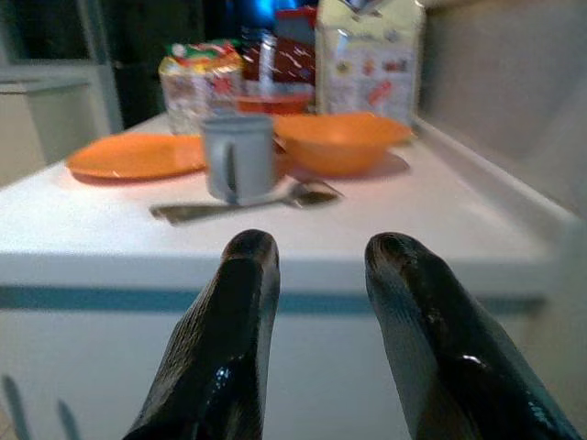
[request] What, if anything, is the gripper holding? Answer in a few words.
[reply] Nothing, it's empty
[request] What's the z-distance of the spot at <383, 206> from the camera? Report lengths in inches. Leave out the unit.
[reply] 14.6
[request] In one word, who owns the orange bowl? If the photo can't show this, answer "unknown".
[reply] Unknown
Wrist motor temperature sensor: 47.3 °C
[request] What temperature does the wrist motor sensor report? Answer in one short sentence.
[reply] The wrist motor sensor reports 47.3 °C.
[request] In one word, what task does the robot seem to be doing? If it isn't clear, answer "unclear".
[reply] Unclear
